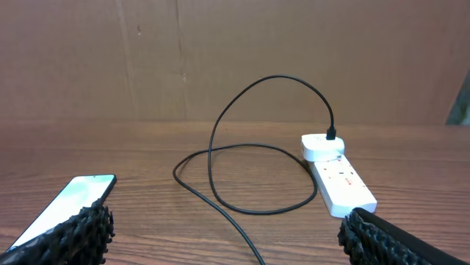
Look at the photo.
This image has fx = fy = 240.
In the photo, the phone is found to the left of the gripper.
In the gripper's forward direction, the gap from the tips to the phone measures 24 centimetres.
